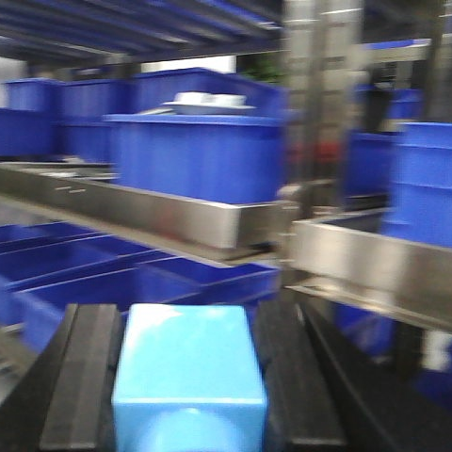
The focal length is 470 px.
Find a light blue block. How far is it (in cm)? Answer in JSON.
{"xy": [188, 395], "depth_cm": 8.8}
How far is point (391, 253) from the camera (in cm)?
61.3
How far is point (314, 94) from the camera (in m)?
0.752
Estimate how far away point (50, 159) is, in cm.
193.0
